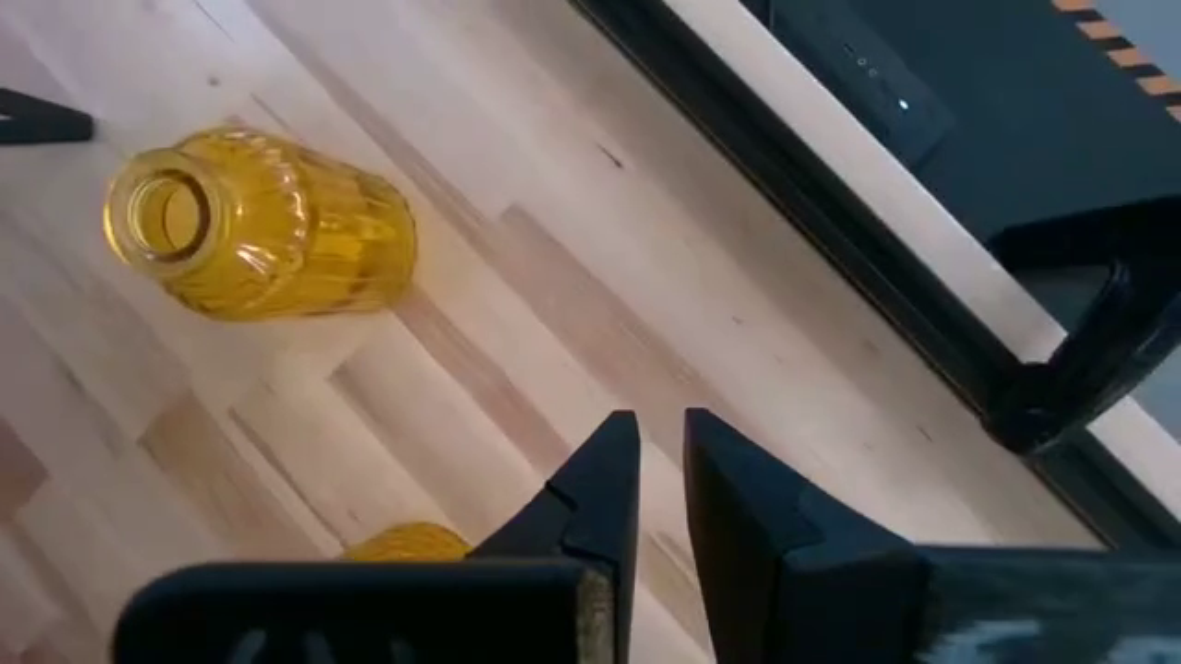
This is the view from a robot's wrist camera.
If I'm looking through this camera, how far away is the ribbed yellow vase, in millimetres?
167 millimeters.
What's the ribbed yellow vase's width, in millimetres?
57 millimeters.
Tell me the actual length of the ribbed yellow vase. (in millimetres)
99 millimeters.
